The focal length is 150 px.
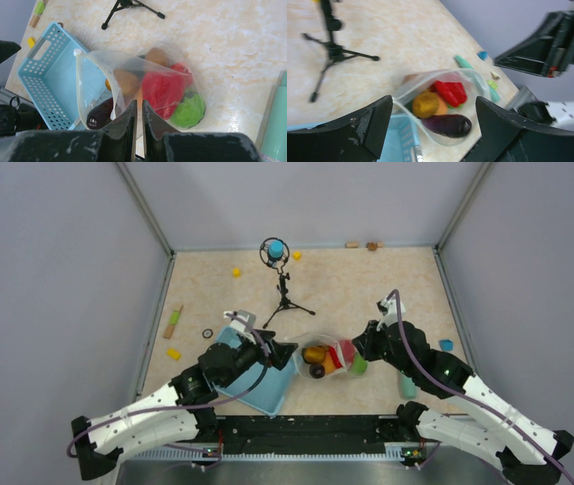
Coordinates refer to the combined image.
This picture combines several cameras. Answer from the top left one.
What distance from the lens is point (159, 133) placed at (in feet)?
0.236

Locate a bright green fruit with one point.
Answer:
(189, 111)

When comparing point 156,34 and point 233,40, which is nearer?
point 233,40

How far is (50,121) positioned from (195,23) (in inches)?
17.99

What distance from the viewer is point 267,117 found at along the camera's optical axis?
0.957 feet

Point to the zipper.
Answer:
[78, 81]

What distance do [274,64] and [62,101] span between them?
572 mm

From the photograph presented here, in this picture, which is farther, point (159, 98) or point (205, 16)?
point (205, 16)

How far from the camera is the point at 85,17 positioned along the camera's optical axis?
0.507m

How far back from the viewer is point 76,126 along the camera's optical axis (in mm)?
348

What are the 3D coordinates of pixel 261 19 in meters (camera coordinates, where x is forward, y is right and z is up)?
(0.323, 0.263, 0.140)

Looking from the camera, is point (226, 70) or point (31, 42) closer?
point (226, 70)

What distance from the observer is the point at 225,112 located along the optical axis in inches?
12.49

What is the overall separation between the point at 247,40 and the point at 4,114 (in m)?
0.642

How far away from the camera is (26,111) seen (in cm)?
47.0

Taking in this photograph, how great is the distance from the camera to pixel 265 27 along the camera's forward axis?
31.8cm

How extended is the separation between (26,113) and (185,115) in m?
0.491

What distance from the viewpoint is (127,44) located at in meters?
0.431

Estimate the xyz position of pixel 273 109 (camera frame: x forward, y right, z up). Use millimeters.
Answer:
(276, 249, -52)
